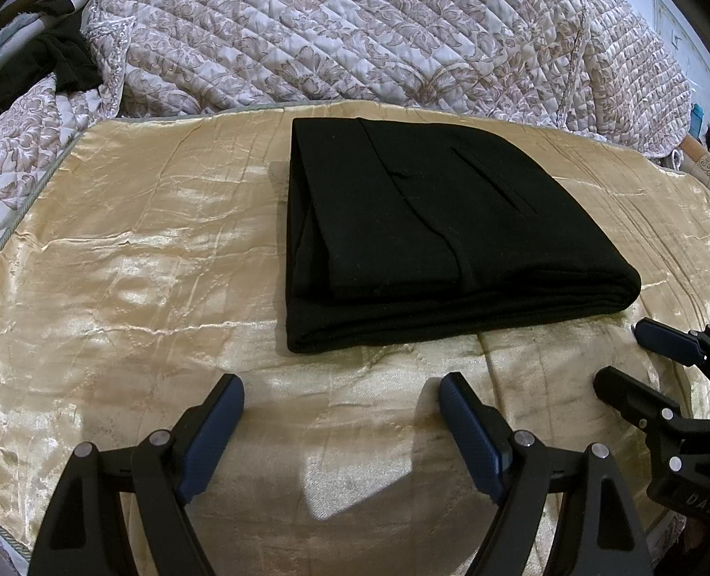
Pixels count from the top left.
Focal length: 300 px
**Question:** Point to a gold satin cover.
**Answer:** (x=127, y=264)

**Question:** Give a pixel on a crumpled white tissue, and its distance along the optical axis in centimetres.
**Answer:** I don't see a crumpled white tissue.

